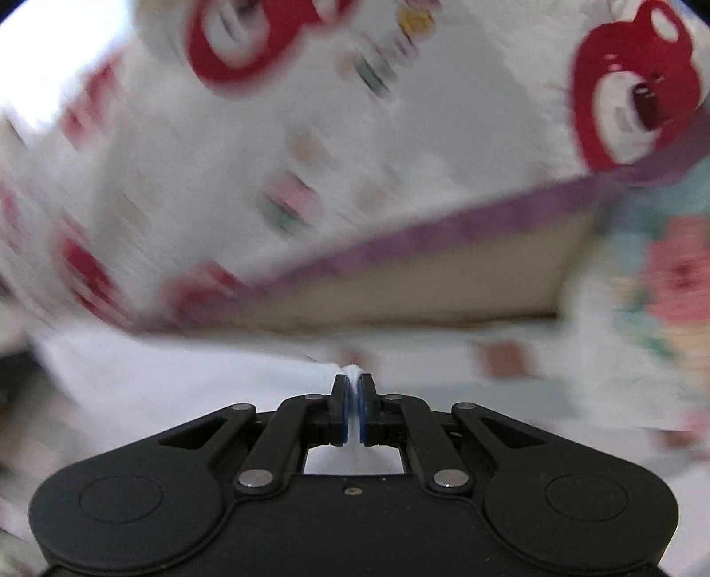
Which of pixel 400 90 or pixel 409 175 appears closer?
pixel 400 90

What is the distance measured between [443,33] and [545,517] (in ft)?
1.252

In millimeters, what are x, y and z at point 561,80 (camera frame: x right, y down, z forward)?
(209, -227, 224)

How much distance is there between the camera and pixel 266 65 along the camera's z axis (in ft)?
0.989

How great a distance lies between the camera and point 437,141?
1.028 ft

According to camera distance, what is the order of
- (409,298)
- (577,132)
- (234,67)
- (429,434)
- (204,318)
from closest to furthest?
1. (429,434)
2. (577,132)
3. (234,67)
4. (409,298)
5. (204,318)

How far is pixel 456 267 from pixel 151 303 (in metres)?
0.534

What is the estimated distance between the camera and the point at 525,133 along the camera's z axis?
0.273 m

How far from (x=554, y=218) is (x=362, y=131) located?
0.780 feet

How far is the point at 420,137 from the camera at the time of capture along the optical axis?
1.038ft

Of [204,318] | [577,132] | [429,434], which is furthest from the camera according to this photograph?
[204,318]

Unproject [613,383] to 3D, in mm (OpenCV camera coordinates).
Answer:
(295, 86, 284)

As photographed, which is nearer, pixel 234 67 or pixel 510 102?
pixel 510 102

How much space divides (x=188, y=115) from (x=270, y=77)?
127 mm

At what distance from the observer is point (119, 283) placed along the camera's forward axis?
0.546 meters

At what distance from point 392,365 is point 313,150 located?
0.895 feet

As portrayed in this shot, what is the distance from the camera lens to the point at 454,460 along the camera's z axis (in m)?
0.062

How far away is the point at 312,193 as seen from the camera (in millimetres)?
383

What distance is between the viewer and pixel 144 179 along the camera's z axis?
41.1 centimetres

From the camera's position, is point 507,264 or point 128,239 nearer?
point 507,264

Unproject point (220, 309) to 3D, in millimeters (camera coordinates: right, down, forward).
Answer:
(-219, 3, 525)

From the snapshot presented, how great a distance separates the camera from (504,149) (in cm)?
29.1

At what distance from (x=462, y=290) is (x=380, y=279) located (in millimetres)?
109
